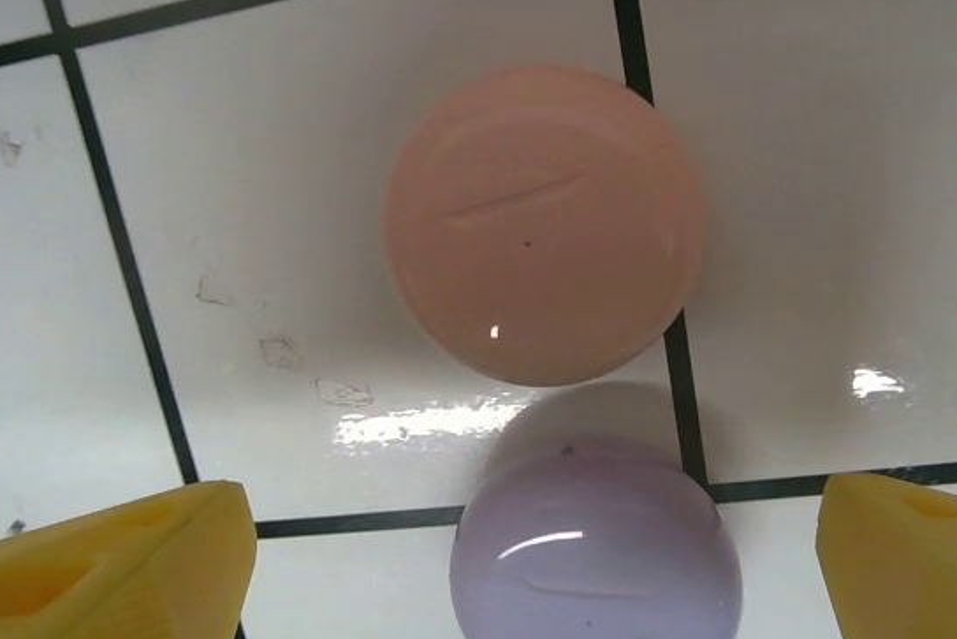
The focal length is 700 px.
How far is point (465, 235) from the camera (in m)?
0.102
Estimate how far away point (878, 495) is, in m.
0.080
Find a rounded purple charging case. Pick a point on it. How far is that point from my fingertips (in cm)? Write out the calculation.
Where the fingertips would meet: at (533, 513), depth ≈ 9.3 cm
Rounded purple charging case: at (595, 558), depth ≈ 11.2 cm
Ahead = object depth - fingertip depth = 11.2 - 9.3 = 1.9 cm
Right of the fingertips ≈ 1.0 cm
Down from the fingertips ≈ 1.4 cm
Distance = √(ahead² + right² + down²) = √(1.9² + 1.0² + 1.4²) = 2.6 cm
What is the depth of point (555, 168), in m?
0.099
